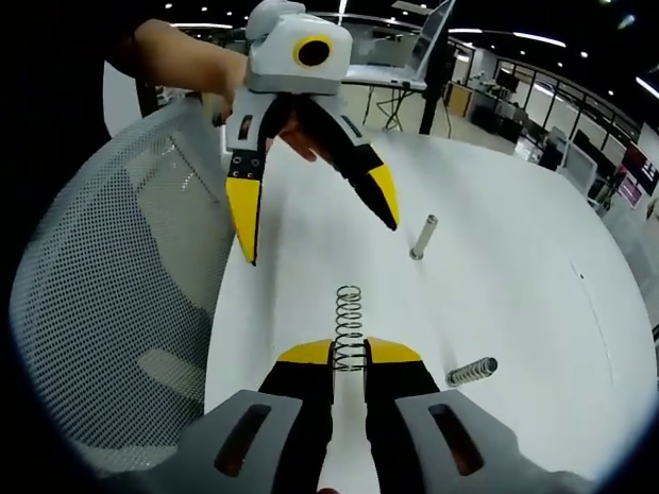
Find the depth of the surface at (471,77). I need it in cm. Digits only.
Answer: 344.5
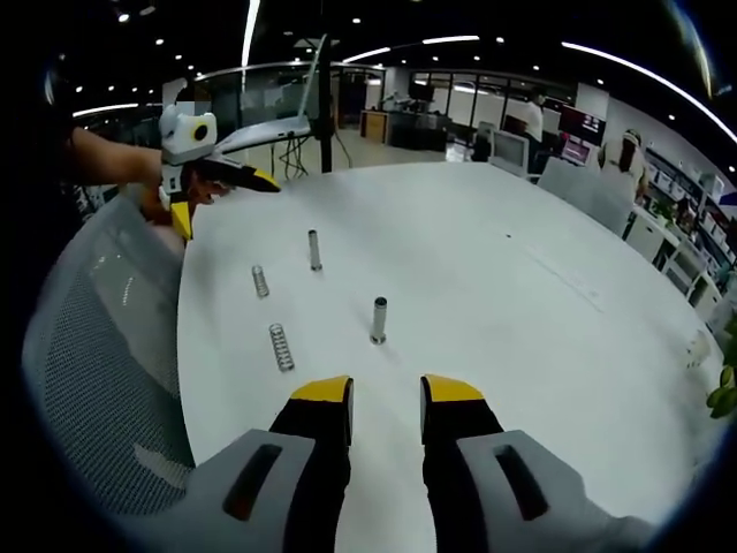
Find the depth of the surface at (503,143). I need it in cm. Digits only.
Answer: 202.9
